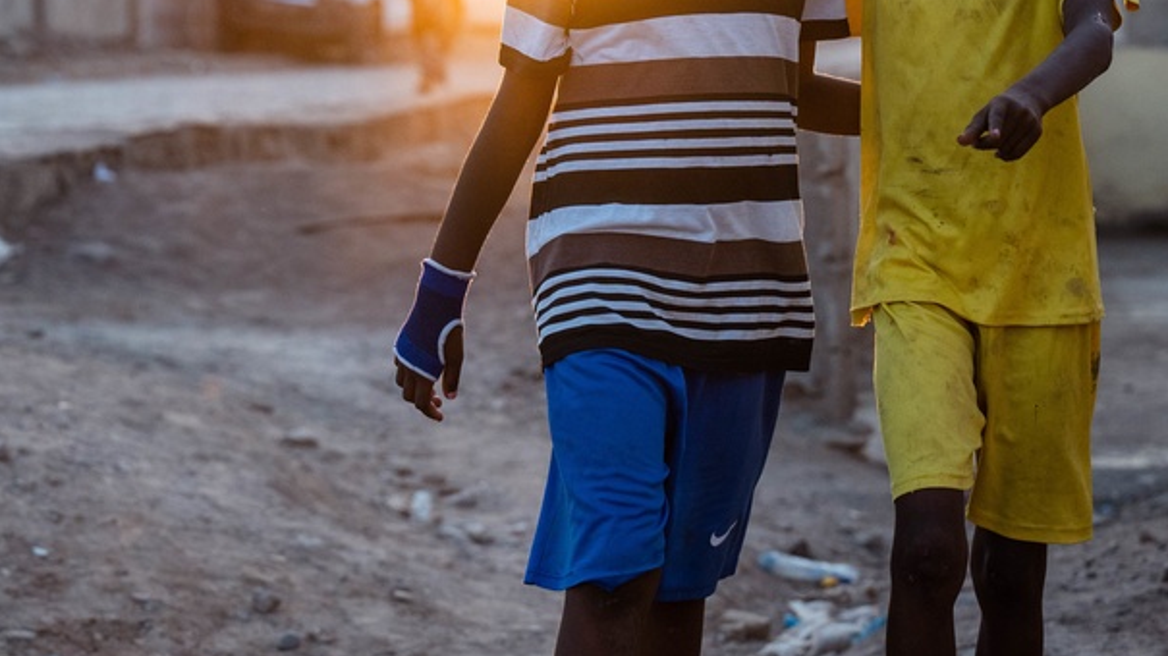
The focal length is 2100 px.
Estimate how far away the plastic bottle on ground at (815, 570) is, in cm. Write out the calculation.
Opposite edges: (757, 561), (859, 580)
Real size ≈ 28.5 cm
Size in the image = √((859 - 757)² + (580 - 561)²) = 104 px
Depth = focal length × real size / size in the image = 2100 × 28.5 / 104 = 575.5 cm
